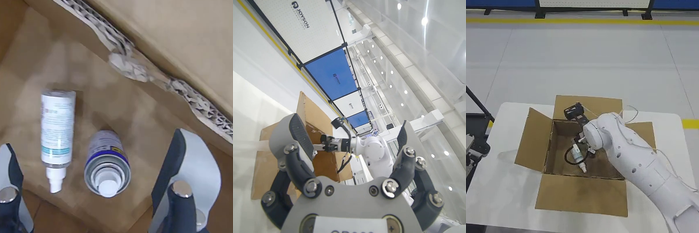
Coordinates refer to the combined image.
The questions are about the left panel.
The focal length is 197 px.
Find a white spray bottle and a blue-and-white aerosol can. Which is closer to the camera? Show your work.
White spray bottle: pixel (56, 127), depth ≈ 22.9 cm
Blue-and-white aerosol can: pixel (106, 164), depth ≈ 17.8 cm
Depths: 17.8 < 22.9
Answer: blue-and-white aerosol can
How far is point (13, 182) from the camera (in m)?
0.10
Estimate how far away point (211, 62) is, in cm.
9.8
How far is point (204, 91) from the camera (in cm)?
10.4
